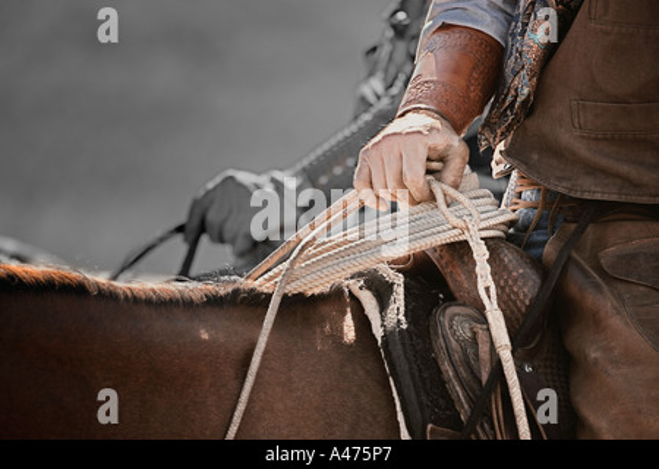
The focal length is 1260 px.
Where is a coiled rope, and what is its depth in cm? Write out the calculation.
Position in the image: (384, 246)
Endpoints: (246, 279), (504, 235)
Size in pixels = √((504 - 246)² + (279 - 235)²) = 262 px
Actual size ≈ 27.8 cm
Distance from the camera = focal length × actual size / size in pixels = 1260 × 27.8 / 262 = 133.7 cm
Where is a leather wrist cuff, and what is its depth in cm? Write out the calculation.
Position in the image: (454, 75)
Endpoints: (401, 115), (485, 34)
Size in pixels = √((485 - 401)² + (115 - 34)²) = 117 px
Actual size ≈ 13.4 cm
Distance from the camera = focal length × actual size / size in pixels = 1260 × 13.4 / 117 = 144.3 cm
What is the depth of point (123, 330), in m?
1.22
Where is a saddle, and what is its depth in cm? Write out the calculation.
Position in the image: (464, 346)
Endpoints: (394, 261), (552, 438)
Size in pixels = √((552 - 394)² + (438 - 261)²) = 237 px
Actual size ≈ 24.4 cm
Distance from the camera = focal length × actual size / size in pixels = 1260 × 24.4 / 237 = 129.7 cm
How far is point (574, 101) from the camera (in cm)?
137.3
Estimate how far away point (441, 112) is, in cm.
140.8
